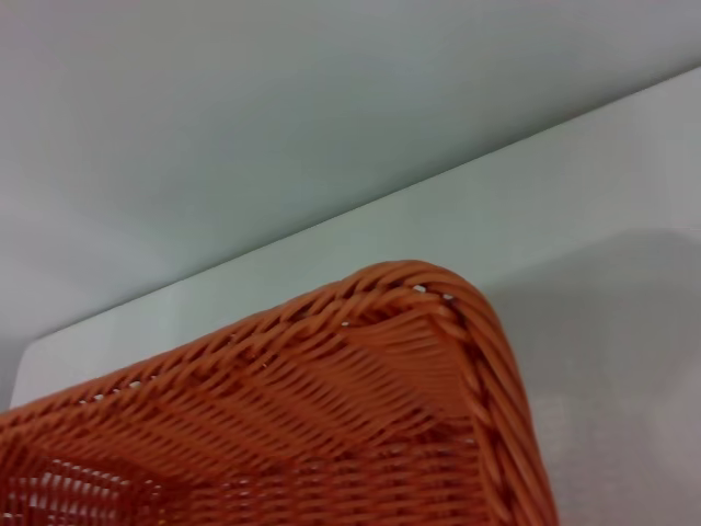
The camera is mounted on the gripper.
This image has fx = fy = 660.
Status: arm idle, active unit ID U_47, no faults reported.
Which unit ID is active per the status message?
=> U_47
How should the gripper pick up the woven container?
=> Grip it by the braided rim and don't squeeze hard, since the weave may flex.
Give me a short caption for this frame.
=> Orange woven basket on a white surface
From the camera's point of view, is pixel (x=684, y=498) or the table at (x=613, y=185) farther away? Answer in a sentence.
=> Of the table at (x=613, y=185) and pixel (x=684, y=498), the one farther from the camera is the table at (x=613, y=185).
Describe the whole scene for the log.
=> An orange-red woven basket with a braided rim fills the lower left of the view, seen from above at an angle. It sits on a plain white surface, with a pale wall or panel behind it. A soft shadow falls on the surface to the right.
